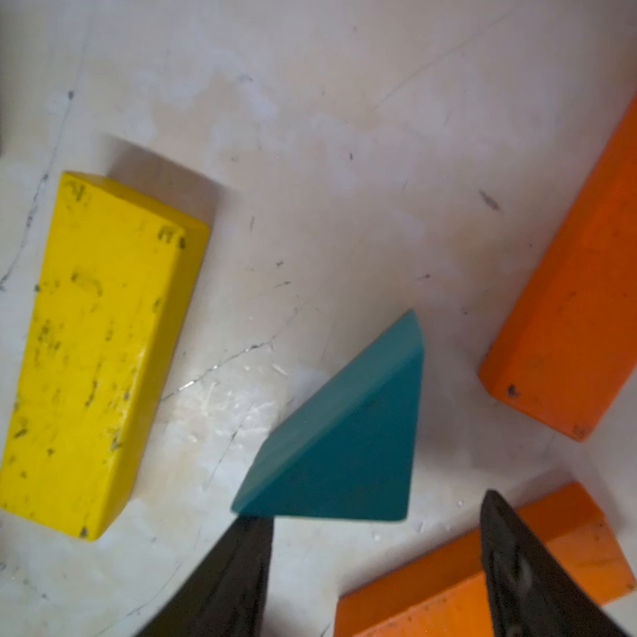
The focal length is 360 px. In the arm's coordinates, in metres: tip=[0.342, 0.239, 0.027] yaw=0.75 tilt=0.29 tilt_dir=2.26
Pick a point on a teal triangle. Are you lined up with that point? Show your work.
Teal triangle: at (343, 436)
Going straight down, the gripper lands at: (368, 478)
Gap right in the image ~ -0.006 m
Gap up in the image ~ 0.027 m
Image right, in the arm's axes = (cos(yaw), sin(yaw)) = (cos(0.75), sin(0.75)) = (0.732, 0.682)
Image up, in the arm's axes = (-sin(yaw), cos(yaw)) = (-0.682, 0.732)
Move = gap right * image right + gap up * image up = -0.006 * (0.732, 0.682) + 0.027 * (-0.682, 0.732) = (-0.023, 0.016) m
Goal = tip + move = (0.342, 0.239) + (-0.023, 0.016) = (0.319, 0.255) m
Length of the move = sqrt((-0.023)**2 + 0.016**2) = 0.028 m
Lined up (within 0.02 m)? 0.028 >= 0.02, so no
